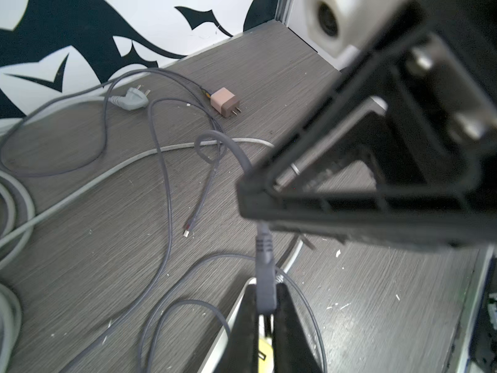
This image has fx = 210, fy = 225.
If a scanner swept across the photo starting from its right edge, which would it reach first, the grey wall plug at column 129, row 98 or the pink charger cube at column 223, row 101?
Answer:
the pink charger cube
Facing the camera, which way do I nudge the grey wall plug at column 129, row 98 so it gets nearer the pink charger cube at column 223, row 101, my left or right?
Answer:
left
